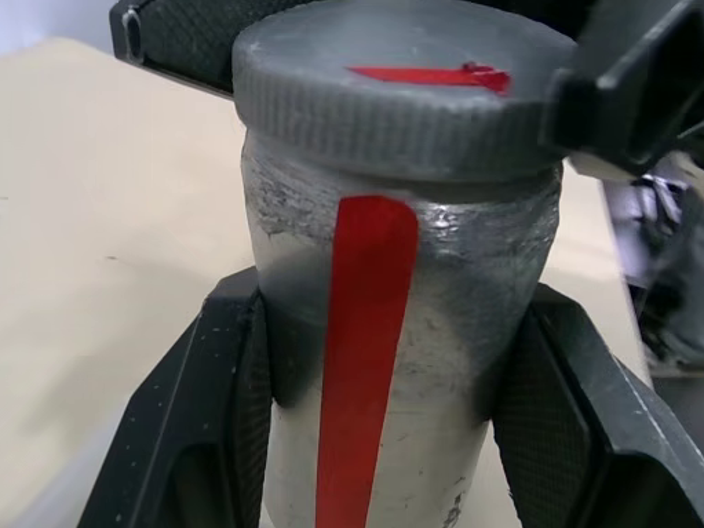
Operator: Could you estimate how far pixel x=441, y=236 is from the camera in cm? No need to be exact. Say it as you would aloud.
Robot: Six centimetres
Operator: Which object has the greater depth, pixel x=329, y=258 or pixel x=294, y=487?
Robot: Pixel x=294, y=487
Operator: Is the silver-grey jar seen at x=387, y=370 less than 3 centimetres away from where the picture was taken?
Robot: Nope
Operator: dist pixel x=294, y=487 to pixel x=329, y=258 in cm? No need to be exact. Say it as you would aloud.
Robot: Five centimetres
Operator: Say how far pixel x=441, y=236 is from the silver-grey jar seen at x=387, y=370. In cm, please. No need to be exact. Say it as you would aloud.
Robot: Two centimetres
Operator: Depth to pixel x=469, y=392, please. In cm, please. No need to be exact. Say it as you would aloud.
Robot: Eight centimetres
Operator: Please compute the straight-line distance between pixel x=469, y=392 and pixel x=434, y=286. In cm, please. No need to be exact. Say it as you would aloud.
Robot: Two centimetres
